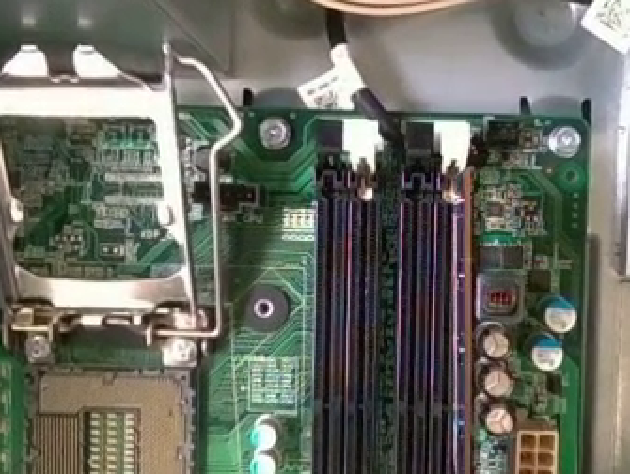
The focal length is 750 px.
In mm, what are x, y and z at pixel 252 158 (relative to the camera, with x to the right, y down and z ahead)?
(-15, -19, 186)

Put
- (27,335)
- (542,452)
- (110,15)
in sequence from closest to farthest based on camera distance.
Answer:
(110,15) < (542,452) < (27,335)

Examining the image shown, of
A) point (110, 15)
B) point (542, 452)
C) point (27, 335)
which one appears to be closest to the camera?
point (110, 15)

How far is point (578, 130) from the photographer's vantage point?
0.180 metres

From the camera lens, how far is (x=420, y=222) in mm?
178

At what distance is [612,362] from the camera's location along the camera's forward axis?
18.9cm

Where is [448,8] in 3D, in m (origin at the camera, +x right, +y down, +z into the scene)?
(0.035, -0.059, 0.193)

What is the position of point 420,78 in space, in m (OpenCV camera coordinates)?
(0.028, -0.041, 0.194)

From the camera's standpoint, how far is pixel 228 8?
0.635 feet

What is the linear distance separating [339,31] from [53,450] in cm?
12.7

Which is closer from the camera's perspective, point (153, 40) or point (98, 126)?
point (153, 40)

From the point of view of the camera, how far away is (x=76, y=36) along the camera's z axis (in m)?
0.161

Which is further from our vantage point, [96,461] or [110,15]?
[96,461]

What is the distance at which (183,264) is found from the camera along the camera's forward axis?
0.181 meters

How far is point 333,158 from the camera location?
0.588 feet

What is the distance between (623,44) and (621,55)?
0.103ft

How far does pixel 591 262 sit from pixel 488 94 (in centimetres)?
5.2

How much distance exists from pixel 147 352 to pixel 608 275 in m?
0.119

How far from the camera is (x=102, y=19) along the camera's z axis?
0.149 meters

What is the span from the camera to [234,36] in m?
0.198

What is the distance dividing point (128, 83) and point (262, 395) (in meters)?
0.080

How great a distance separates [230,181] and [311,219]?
0.022 m

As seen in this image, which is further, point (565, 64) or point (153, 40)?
point (565, 64)
